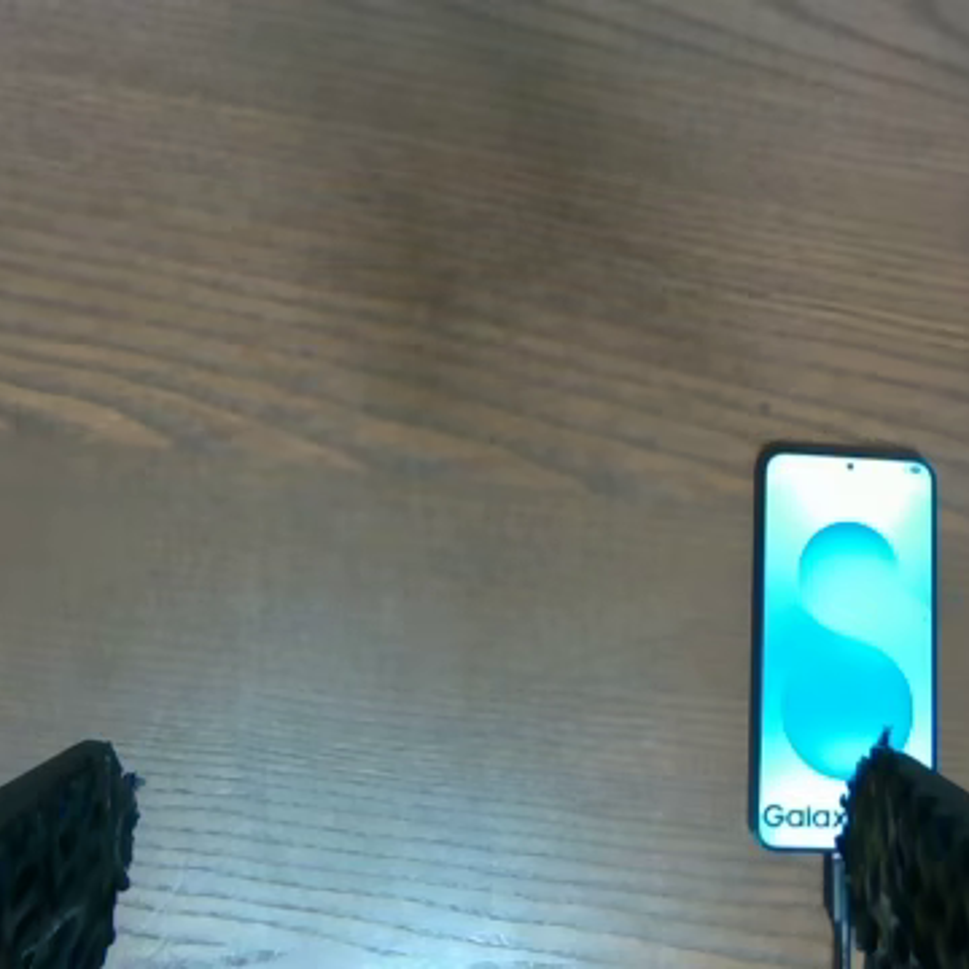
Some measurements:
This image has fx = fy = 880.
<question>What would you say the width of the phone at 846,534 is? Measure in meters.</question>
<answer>Roughly 0.075 meters.</answer>
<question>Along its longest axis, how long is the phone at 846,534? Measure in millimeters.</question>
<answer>Best guess, 150 millimeters.</answer>
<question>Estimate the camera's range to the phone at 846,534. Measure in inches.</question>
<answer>The phone at 846,534 sits about 13.9 inches away.</answer>
